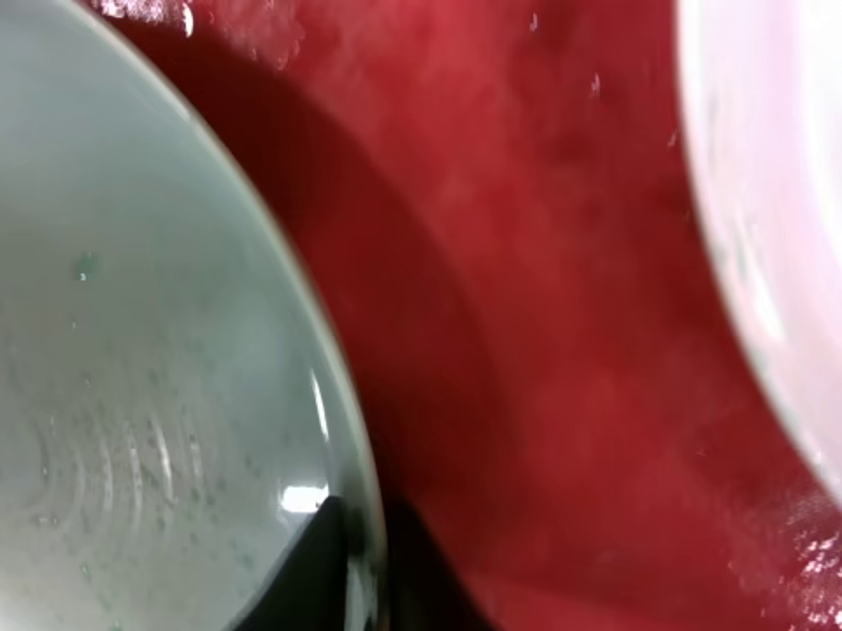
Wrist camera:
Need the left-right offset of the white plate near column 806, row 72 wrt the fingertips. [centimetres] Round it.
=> Right by 5 centimetres
